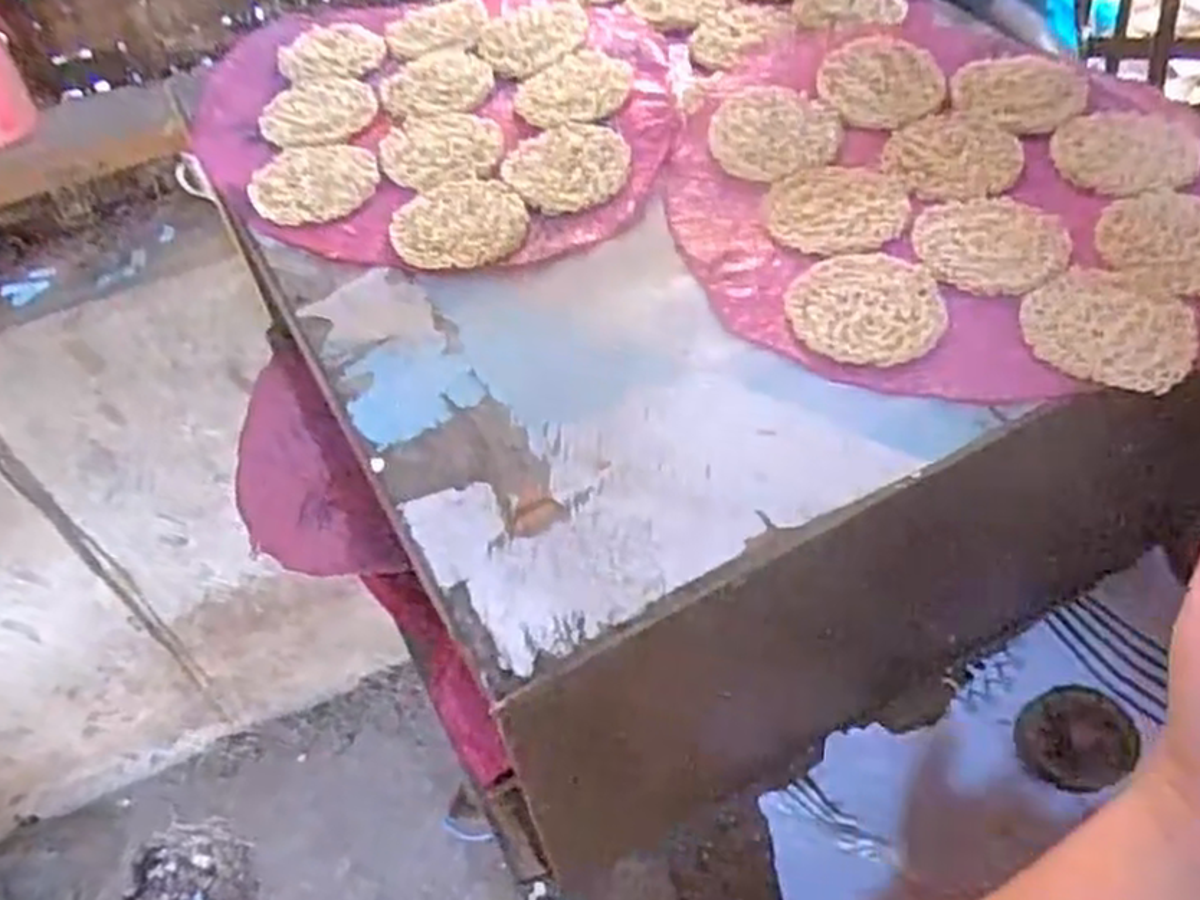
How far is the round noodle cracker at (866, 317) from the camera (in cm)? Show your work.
Endpoints: (783, 309), (947, 309)
Physical span ≈ 8.6 cm
Apparent span = 947 - 783 = 164 px
Focal length ≈ 1010 px
Depth = focal length × physical span / apparent span = 1010 × 8.6 / 164 = 53.0 cm
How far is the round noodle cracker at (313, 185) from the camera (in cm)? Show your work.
Endpoints: (246, 191), (381, 176)
Physical span ≈ 8.6 cm
Apparent span = √((381 - 246)² + (191 - 176)²) = 136 px
Depth = focal length × physical span / apparent span = 1010 × 8.6 / 136 = 63.9 cm
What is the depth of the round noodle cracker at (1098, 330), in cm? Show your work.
Endpoints: (1019, 307), (1198, 351)
Physical span ≈ 9.1 cm
Apparent span = √((1198 - 1019)² + (351 - 307)²) = 184 px
Depth = focal length × physical span / apparent span = 1010 × 9.1 / 184 = 50.0 cm
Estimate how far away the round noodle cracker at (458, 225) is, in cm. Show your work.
Endpoints: (388, 233), (530, 217)
Physical span ≈ 8.5 cm
Apparent span = √((530 - 388)² + (233 - 217)²) = 143 px
Depth = focal length × physical span / apparent span = 1010 × 8.5 / 143 = 60.0 cm
